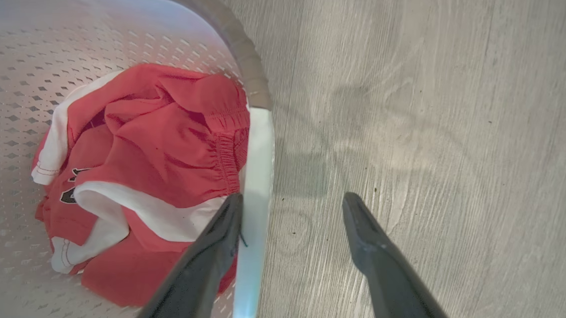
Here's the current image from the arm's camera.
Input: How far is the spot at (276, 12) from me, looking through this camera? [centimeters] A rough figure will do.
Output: About 25 cm.
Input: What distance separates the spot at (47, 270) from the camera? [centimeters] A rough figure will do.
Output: About 22 cm.
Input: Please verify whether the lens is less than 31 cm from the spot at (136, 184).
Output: Yes.
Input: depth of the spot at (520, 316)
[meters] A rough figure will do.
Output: About 0.25 m.
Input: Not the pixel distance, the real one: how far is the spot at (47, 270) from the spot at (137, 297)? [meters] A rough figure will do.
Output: About 0.10 m.
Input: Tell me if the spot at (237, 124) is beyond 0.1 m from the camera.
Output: Yes.
